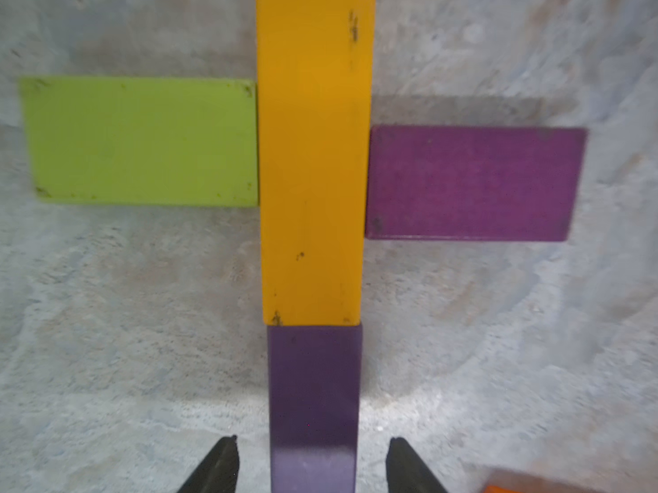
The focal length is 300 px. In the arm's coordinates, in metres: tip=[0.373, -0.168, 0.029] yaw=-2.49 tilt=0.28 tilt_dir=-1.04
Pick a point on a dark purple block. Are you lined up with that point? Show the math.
Dark purple block: pixel (314, 392)
Where the gripper would land: (313, 445)
Offset right in the image ≈ 0.001 m
Offset up in the image ≈ 0.018 m
Image right, in the arm's axes = (cos(yaw), sin(yaw)) = (cos(-2.49), sin(-2.49)) = (-0.795, -0.606)
Image up, in the arm's axes = (-sin(yaw), cos(yaw)) = (0.606, -0.795)
Move = offset right × image right + offset up × image up = 0.001 × (-0.795, -0.606) + 0.018 × (0.606, -0.795) = (0.010, -0.015) m
New position = tip + move = (0.373, -0.168) + (0.010, -0.015) = (0.383, -0.183) m
Length of the move = √(0.010² + (-0.015)²) = 0.018 m
Lined up (within 0.02 m)? 0.018 < 0.02, so yes
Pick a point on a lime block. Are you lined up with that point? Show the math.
Lime block: pixel (143, 141)
Where the gripper would land: (313, 445)
Offset right in the image ≈ -0.044 m
Offset up in the image ≈ 0.086 m
Image right, in the arm's axes = (cos(yaw), sin(yaw)) = (cos(-2.49), sin(-2.49)) = (-0.795, -0.606)
Image up, in the arm's axes = (-sin(yaw), cos(yaw)) = (0.606, -0.795)
Move = offset right × image right + offset up × image up = -0.044 × (-0.795, -0.606) + 0.086 × (0.606, -0.795) = (0.087, -0.042) m
New position = tip + move = (0.373, -0.168) + (0.087, -0.042) = (0.460, -0.210) m
Length of the move = √(0.087² + (-0.042)²) = 0.097 m
Lined up (within 0.02 m)? 0.097 ≥ 0.02, so no
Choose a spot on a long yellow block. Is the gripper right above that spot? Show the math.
Long yellow block: pixel (312, 160)
Where the gripper would land: (313, 445)
Offset right in the image ≈ 0.000 m
Offset up in the image ≈ 0.081 m
Image right, in the arm's axes = (cos(yaw), sin(yaw)) = (cos(-2.49), sin(-2.49)) = (-0.795, -0.606)
Image up, in the arm's axes = (-sin(yaw), cos(yaw)) = (0.606, -0.795)
Move = offset right × image right + offset up × image up = 0.000 × (-0.795, -0.606) + 0.081 × (0.606, -0.795) = (0.049, -0.064) m
New position = tip + move = (0.373, -0.168) + (0.049, -0.064) = (0.422, -0.232) m
Length of the move = √(0.049² + (-0.064)²) = 0.081 m
Lined up (within 0.02 m)? 0.081 ≥ 0.02, so no
